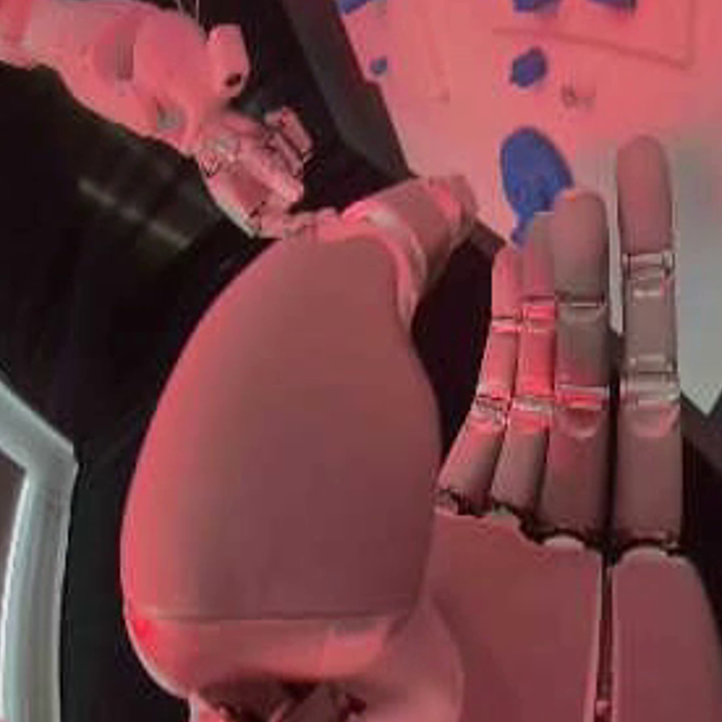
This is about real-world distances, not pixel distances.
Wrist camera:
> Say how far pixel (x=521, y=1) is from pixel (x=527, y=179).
10.0 cm
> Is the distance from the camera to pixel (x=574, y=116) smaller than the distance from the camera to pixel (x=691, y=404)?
yep
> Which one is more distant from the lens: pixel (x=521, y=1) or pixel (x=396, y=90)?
pixel (x=396, y=90)
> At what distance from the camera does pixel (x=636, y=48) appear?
8.2 cm
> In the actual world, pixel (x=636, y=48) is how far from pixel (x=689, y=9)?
2.6 cm
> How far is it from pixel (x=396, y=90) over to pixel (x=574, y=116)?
22.1 cm
